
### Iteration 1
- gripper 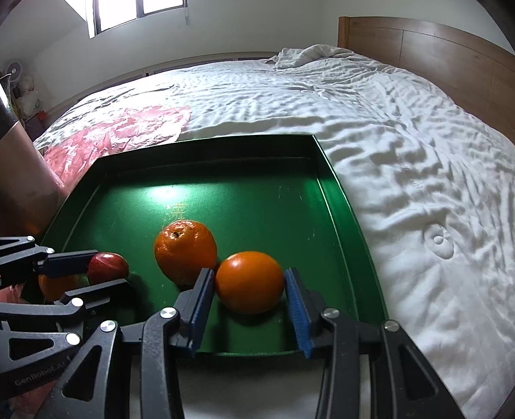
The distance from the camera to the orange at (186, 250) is twelve centimetres.

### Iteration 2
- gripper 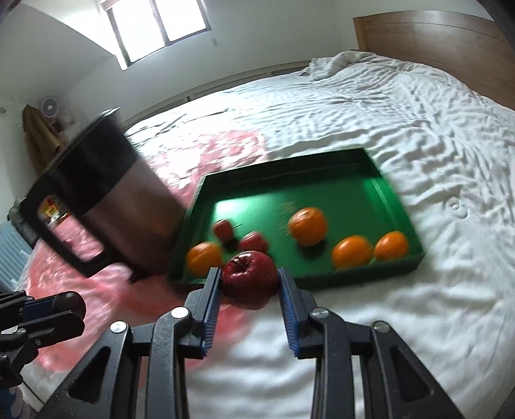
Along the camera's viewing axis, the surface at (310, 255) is twenty-four centimetres out.
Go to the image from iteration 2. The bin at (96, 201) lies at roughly nineteen centimetres from the camera.
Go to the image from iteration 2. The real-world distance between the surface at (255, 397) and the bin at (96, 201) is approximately twenty-six centimetres.
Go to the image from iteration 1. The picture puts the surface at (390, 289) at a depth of thirteen centimetres.
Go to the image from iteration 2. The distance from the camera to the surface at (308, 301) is nine centimetres.
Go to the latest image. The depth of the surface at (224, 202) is thirty-six centimetres.
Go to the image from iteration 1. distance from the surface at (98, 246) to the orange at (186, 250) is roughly twelve centimetres
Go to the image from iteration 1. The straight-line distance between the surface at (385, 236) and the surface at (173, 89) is seventy-four centimetres.
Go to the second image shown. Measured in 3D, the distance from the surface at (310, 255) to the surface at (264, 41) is two hundred one centimetres.
